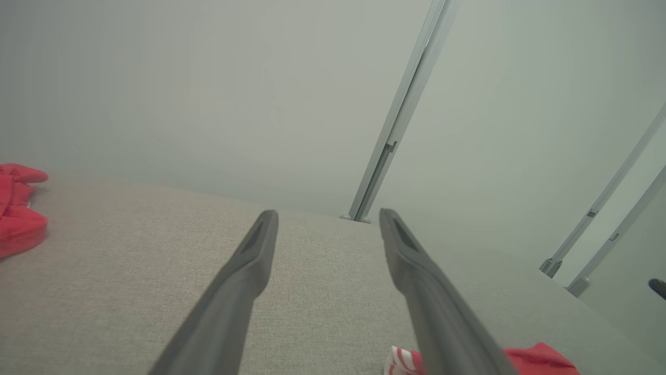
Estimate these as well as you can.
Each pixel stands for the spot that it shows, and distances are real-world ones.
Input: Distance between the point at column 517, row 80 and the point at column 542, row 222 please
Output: 0.580 m
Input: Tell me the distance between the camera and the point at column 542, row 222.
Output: 0.972 m
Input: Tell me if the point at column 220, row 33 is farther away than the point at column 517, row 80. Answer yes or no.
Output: No
